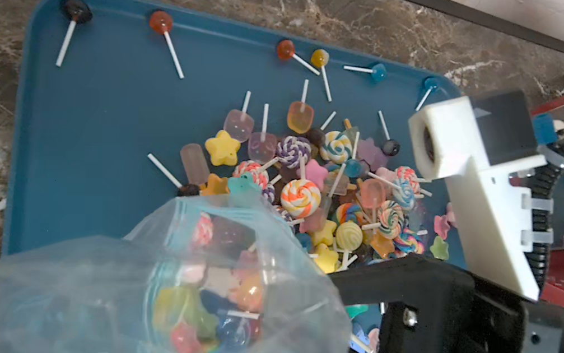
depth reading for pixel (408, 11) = 0.395 m
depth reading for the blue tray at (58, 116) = 0.236 m
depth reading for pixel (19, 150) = 0.218 m
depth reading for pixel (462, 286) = 0.149 m
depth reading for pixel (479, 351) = 0.131 m
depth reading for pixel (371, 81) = 0.346 m
